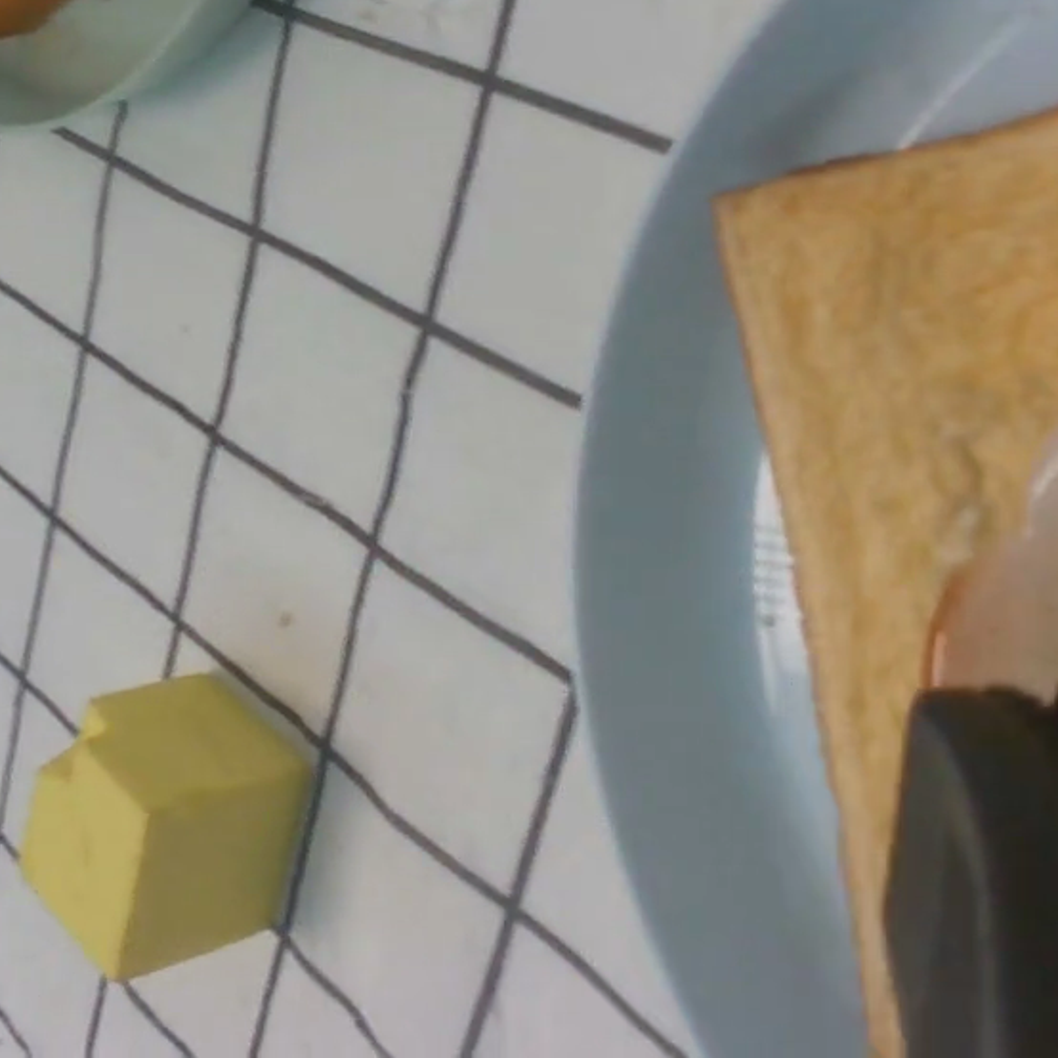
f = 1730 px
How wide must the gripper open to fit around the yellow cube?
5.0 centimetres
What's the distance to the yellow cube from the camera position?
29.3 centimetres
